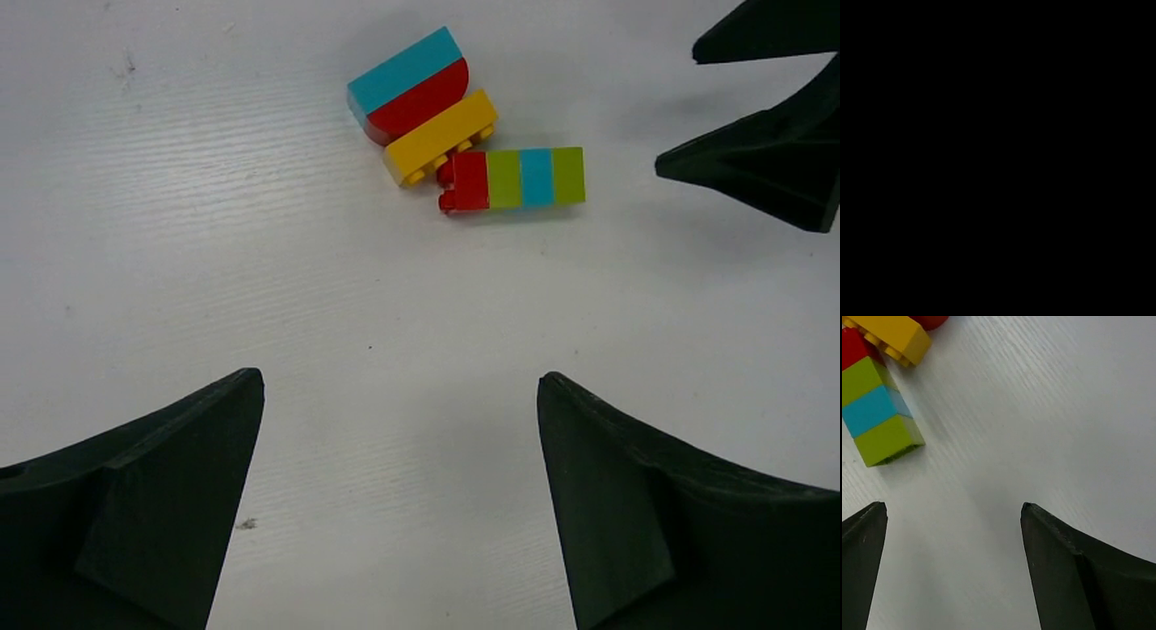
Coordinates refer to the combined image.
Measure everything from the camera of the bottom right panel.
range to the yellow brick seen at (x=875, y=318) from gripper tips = 11.7 cm
